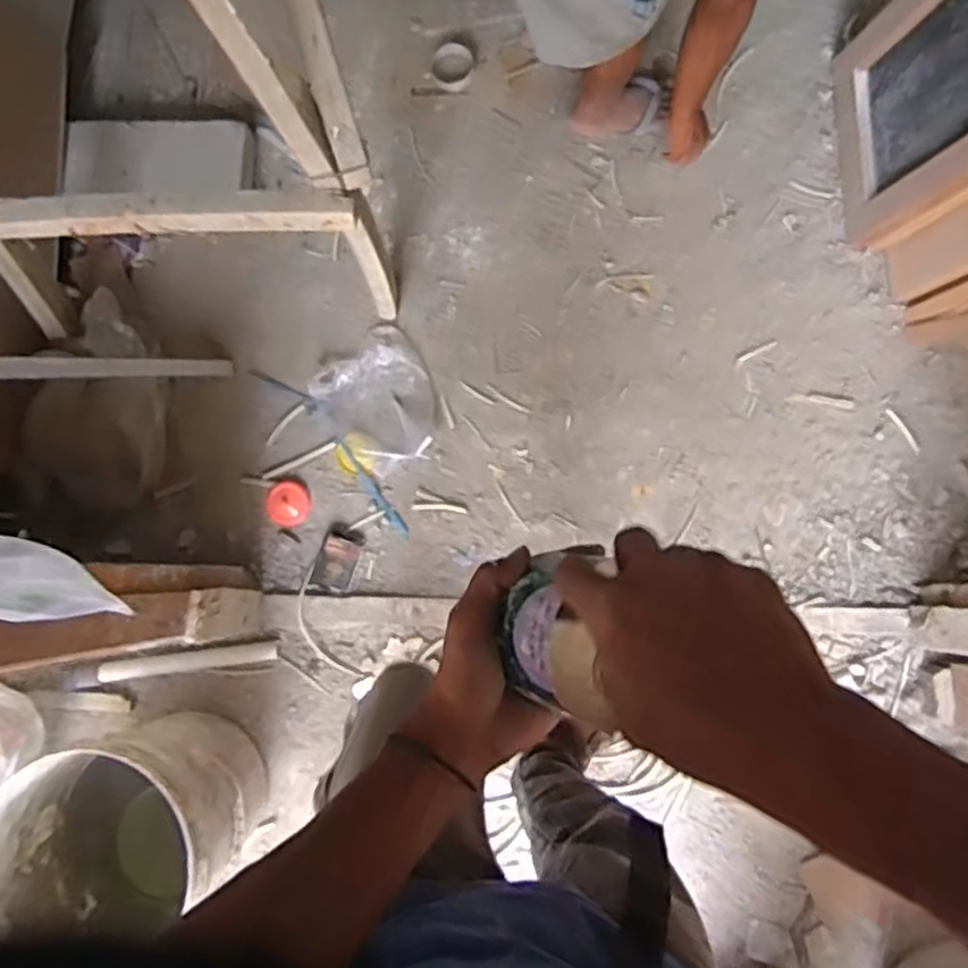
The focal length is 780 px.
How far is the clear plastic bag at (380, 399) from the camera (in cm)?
146.9
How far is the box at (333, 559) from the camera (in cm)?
141.0
